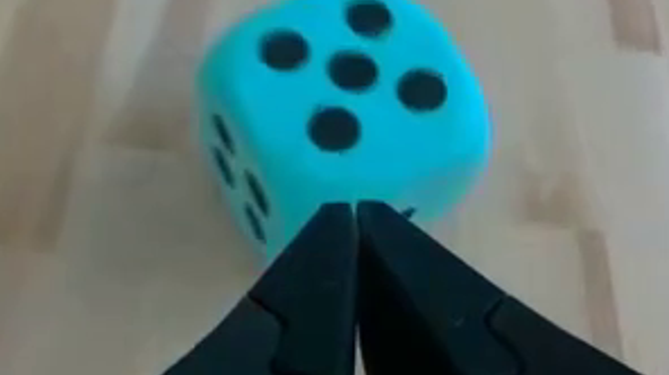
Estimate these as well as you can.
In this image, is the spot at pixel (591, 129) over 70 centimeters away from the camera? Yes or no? no
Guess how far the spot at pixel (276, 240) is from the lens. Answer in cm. Maybe 25 centimeters.
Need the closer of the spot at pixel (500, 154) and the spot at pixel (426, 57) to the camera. It looks like the spot at pixel (426, 57) is nearer.
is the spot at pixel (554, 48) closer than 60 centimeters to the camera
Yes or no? yes
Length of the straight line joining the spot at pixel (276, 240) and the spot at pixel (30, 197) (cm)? Estimated: 11 centimeters.
